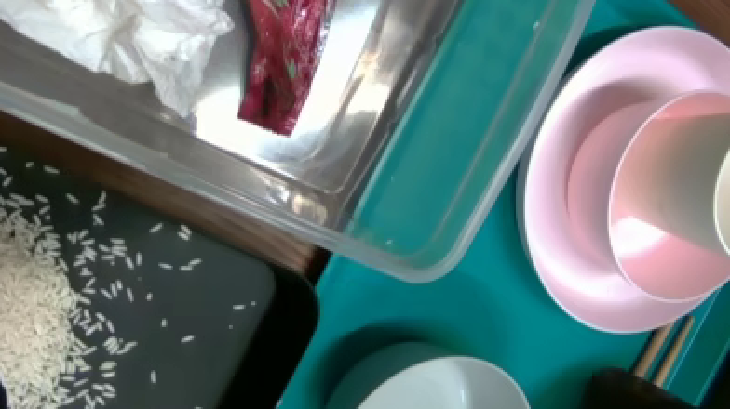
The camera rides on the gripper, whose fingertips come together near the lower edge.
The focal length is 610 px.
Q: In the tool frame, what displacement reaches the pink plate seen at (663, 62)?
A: 22.2 cm right, 2.5 cm down, 28.6 cm forward
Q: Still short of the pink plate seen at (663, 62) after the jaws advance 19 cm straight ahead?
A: Yes
